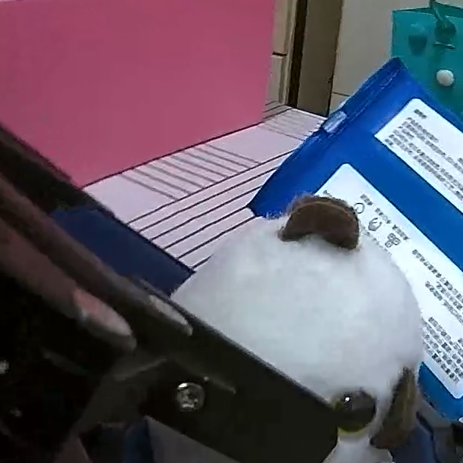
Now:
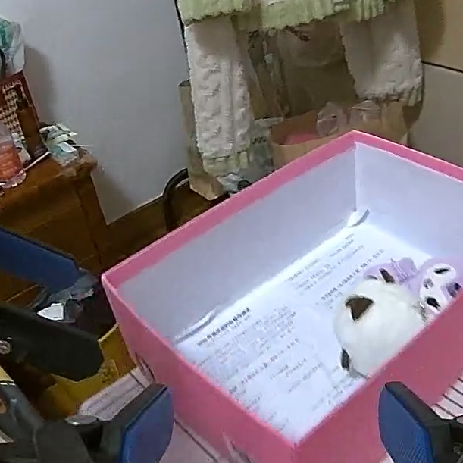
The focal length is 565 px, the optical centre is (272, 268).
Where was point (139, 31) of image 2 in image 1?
out of view
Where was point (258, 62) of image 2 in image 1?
hidden
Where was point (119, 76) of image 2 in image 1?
out of view
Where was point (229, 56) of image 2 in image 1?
out of view
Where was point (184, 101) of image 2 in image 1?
out of view
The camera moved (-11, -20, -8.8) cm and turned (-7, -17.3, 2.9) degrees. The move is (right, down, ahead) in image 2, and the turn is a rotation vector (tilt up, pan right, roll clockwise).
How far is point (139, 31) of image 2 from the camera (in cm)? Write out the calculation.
In image 1: out of view, so can't triangulate
Estimated depth ~ 147.8 cm
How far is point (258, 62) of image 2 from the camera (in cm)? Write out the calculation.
In image 1: hidden, so can't triangulate
Estimated depth ~ 156.9 cm
